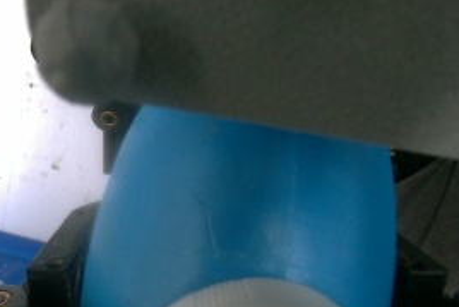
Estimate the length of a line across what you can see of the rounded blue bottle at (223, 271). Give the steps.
Actual size ≈ 6.4 cm
Opposite edges: (89, 251), (391, 296)
Size in pixels = sqrt((391 - 89)^2 + (296 - 251)^2) = 305 px
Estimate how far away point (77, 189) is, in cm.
36.2
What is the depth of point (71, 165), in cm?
35.6
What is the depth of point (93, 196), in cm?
36.4
